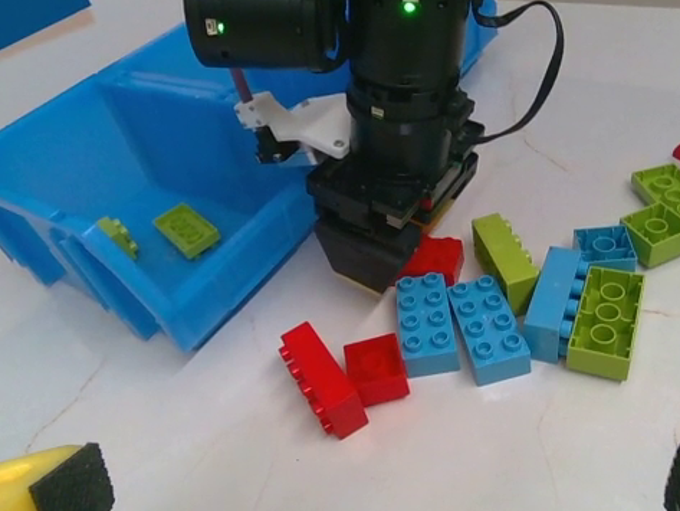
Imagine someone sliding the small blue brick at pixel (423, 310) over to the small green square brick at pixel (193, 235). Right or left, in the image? left
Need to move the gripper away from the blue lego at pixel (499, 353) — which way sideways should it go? left
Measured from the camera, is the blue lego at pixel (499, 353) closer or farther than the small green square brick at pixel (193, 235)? closer
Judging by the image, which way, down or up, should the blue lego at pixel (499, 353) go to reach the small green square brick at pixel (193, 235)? up
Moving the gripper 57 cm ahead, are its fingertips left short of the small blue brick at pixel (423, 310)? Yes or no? no
